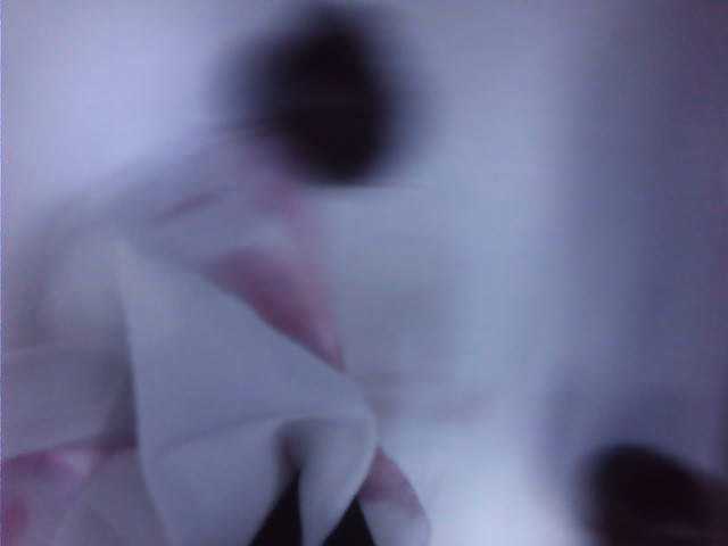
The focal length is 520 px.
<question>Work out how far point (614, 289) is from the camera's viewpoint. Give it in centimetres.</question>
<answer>Maybe 10.9 centimetres.</answer>
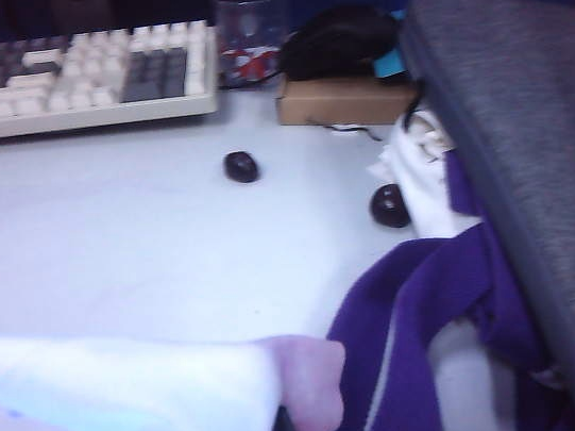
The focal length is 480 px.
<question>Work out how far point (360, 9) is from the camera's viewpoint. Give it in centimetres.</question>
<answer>Maybe 45.4 centimetres.</answer>
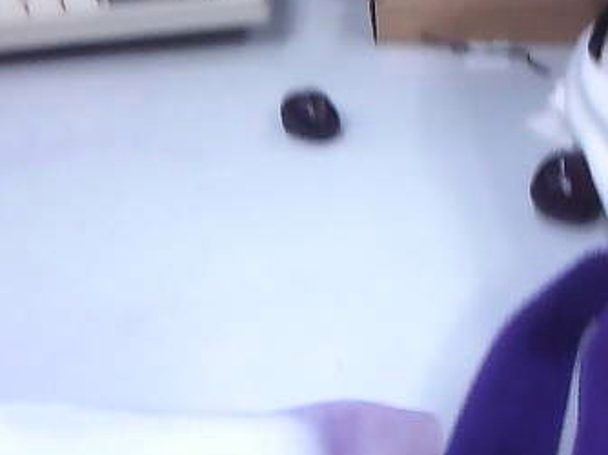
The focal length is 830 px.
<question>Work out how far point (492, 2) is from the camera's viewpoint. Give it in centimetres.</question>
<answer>Maybe 44.0 centimetres.</answer>
